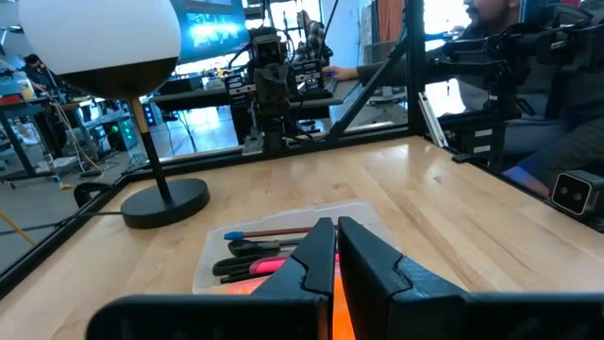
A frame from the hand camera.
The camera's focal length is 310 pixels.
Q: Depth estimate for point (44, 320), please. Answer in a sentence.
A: From the look of it, point (44, 320) is 33.7 cm from the camera.
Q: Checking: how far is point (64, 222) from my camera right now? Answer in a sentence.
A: Point (64, 222) appears at a camera distance of 52.8 cm.
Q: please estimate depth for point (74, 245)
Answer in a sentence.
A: The distance from the camera to point (74, 245) is 48.4 cm.
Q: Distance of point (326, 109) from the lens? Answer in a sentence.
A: From where the picture was taken, point (326, 109) is about 106.5 cm away.
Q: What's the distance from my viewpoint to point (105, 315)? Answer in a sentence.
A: The camera's distance to point (105, 315) comes out to 3.6 cm.
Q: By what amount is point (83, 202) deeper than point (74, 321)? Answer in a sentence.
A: Along the depth axis, point (83, 202) lies beyond point (74, 321) by 32.8 cm.
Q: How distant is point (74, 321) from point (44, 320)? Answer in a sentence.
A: The estimated distance from point (74, 321) to point (44, 320) is 3.9 cm.
